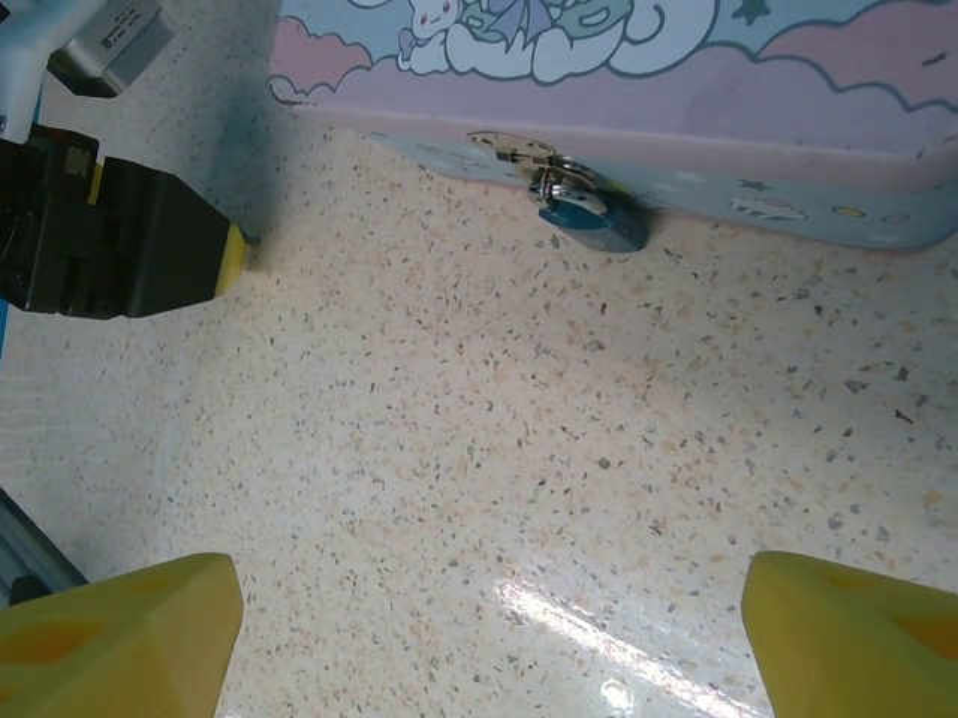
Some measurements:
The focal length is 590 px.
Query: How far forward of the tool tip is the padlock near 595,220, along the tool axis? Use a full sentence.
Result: Along the gripper's pointing direction, the padlock near 595,220 lies ahead of the fingertips by 91 mm.
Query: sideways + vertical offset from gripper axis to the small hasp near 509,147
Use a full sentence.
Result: The alignment correction needed for the small hasp near 509,147 in the gripper's frame is 5 mm right and 58 mm up.
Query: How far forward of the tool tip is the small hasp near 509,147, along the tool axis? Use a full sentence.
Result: Along the gripper's pointing direction, the small hasp near 509,147 lies ahead of the fingertips by 73 mm.
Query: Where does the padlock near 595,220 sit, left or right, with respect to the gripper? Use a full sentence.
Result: From the hand's current position, the padlock near 595,220 is to the right.
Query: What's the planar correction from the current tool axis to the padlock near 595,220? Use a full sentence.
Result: To center the padlock near 595,220 on the tool axis, the gripper moves 29 mm right and 37 mm up.
